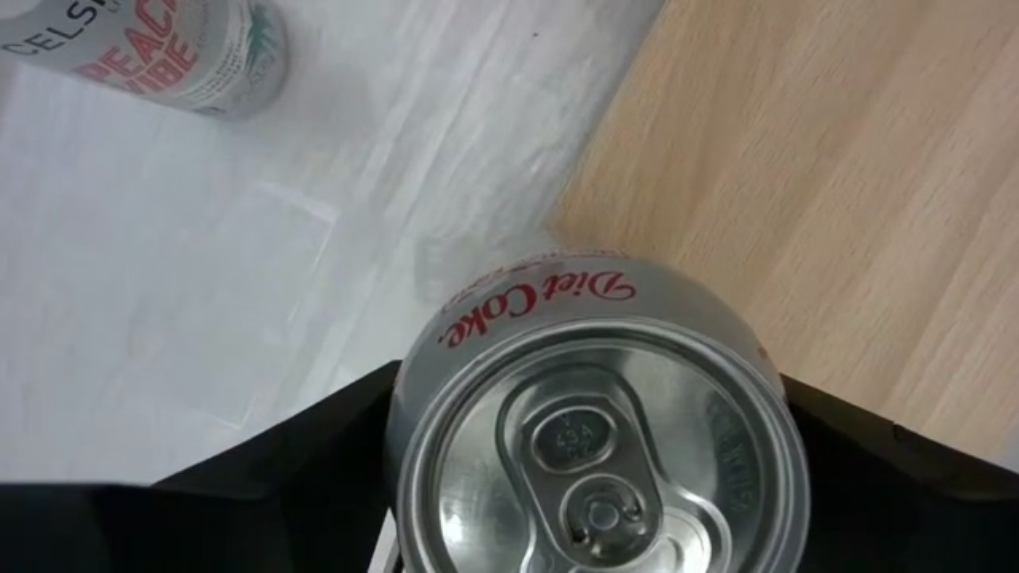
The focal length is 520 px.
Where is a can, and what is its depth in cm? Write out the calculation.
Position in the image: (596, 446)
Edges: (390, 412), (788, 412)
Span in the image = 788 - 390 = 398 px
Physical span: about 5.8 cm
Depth = focal length * physical span / span in the image = 520 * 5.8 / 398 = 7.6 cm
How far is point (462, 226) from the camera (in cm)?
22.4
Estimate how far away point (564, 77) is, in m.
0.213
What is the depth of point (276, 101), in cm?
21.4
